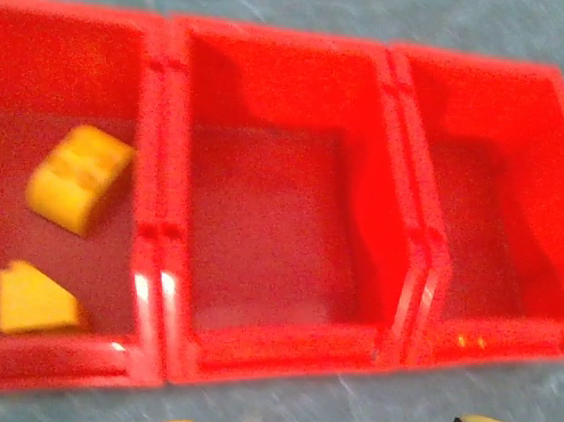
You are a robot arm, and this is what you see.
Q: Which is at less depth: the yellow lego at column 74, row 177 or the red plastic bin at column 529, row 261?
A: the yellow lego
